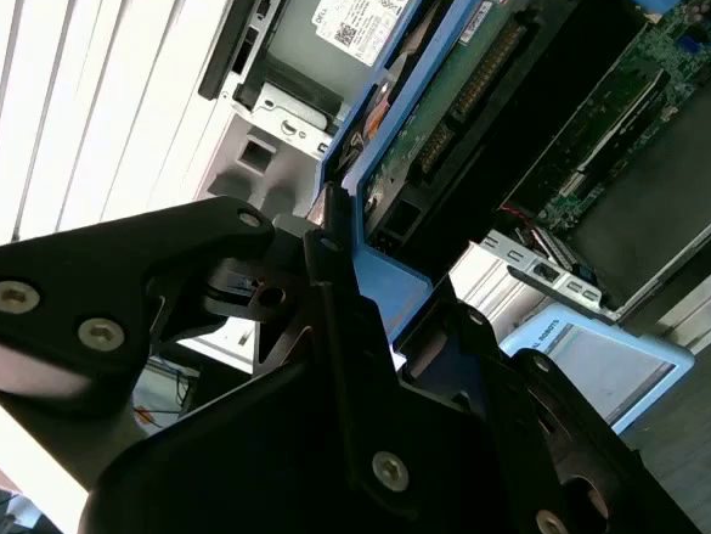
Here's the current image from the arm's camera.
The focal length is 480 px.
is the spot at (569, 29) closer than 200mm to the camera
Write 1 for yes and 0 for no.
1
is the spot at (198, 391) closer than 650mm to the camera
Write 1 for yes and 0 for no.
0
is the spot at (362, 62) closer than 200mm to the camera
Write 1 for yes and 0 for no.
0
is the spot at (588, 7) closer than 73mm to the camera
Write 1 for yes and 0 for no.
0
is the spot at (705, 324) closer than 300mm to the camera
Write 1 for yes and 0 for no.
0
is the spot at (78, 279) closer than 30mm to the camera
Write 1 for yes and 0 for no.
0
